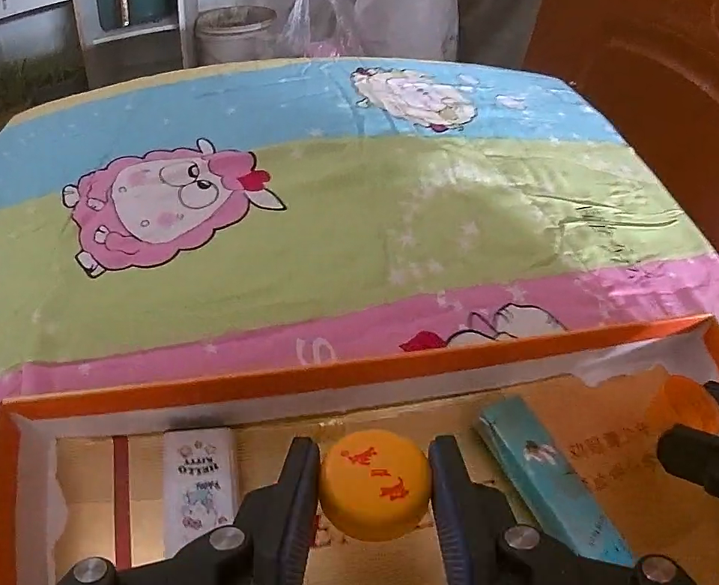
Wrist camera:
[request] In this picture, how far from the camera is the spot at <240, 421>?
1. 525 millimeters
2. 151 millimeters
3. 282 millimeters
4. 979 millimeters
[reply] 2. 151 millimeters
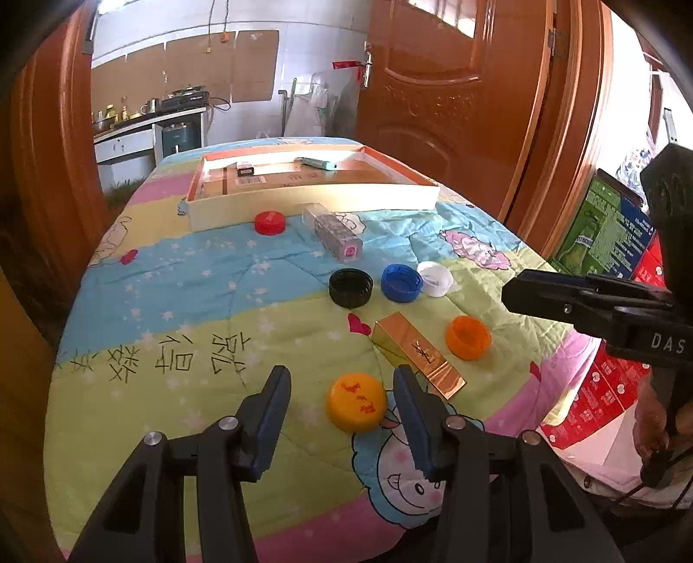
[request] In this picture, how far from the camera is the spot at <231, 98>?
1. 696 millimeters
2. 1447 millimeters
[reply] 2. 1447 millimeters
